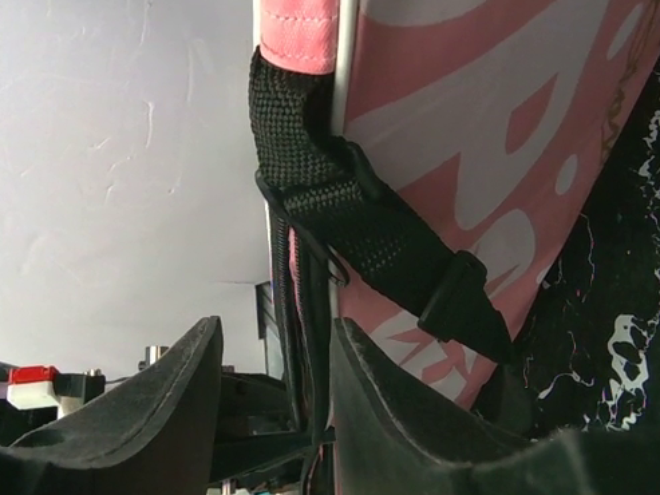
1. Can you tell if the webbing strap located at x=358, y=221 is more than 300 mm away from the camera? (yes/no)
no
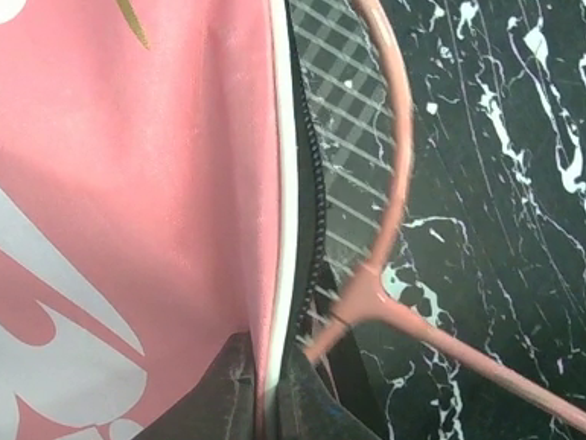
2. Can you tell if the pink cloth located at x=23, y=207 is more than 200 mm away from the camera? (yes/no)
yes
